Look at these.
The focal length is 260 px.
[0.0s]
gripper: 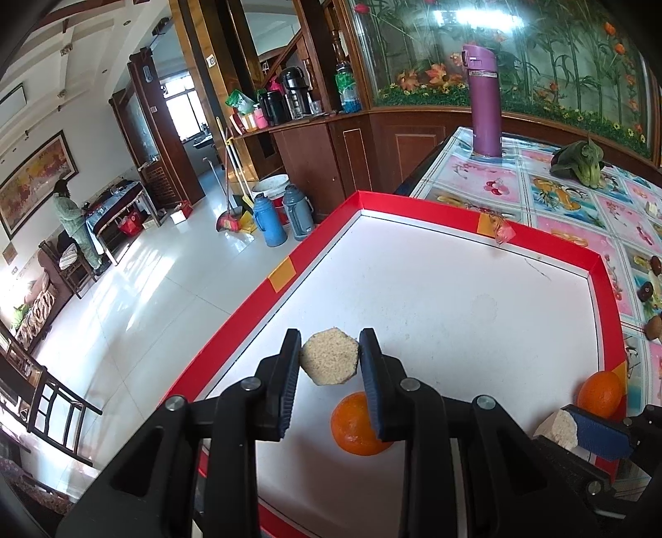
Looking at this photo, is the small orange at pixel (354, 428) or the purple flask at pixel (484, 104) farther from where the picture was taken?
purple flask
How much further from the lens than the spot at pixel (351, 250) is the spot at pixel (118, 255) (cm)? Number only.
233.7
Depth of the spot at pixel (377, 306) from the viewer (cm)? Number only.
17.6
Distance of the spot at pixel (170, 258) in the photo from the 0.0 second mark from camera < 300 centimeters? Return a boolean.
True
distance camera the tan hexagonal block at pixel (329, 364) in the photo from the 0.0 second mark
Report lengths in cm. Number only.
10.6
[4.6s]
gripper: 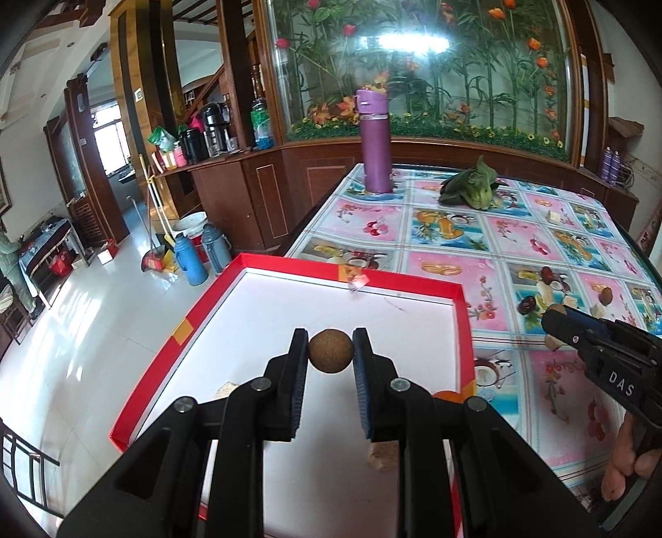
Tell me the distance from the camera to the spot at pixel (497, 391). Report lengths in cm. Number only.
16.8
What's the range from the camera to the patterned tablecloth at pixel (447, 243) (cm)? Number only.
34.5
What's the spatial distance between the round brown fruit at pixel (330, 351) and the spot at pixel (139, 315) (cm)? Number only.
184.2
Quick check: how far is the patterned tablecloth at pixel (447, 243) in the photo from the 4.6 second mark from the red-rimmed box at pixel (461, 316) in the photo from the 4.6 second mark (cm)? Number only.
16.0
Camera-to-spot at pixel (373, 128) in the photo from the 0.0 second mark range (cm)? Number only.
124.8
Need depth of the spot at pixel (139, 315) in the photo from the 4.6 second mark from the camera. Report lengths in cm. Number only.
138.2
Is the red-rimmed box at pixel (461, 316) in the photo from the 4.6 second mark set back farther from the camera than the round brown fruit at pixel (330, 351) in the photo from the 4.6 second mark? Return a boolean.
True
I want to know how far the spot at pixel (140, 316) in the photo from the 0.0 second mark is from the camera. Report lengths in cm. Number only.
149.5
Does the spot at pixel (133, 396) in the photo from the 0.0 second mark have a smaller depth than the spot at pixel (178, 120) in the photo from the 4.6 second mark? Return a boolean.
True
